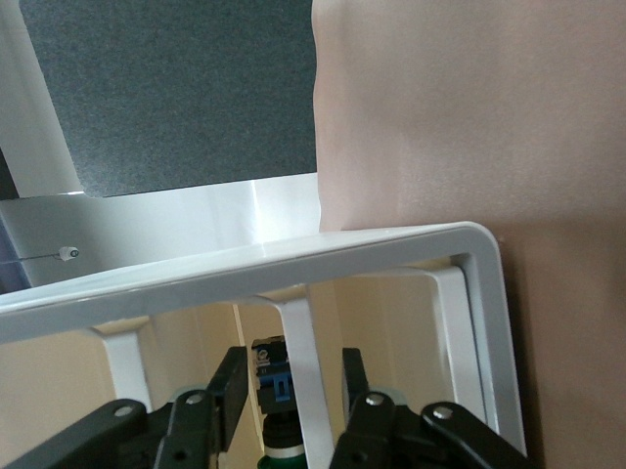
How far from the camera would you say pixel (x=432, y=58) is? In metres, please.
Approx. 0.202 metres
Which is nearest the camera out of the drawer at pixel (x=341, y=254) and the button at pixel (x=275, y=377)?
The drawer
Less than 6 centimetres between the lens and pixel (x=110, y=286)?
No
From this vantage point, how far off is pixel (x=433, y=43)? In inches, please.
Approx. 7.8 inches
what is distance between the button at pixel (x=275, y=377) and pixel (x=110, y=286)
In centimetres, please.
Approx. 11.1 centimetres
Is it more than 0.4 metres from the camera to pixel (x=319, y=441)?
No
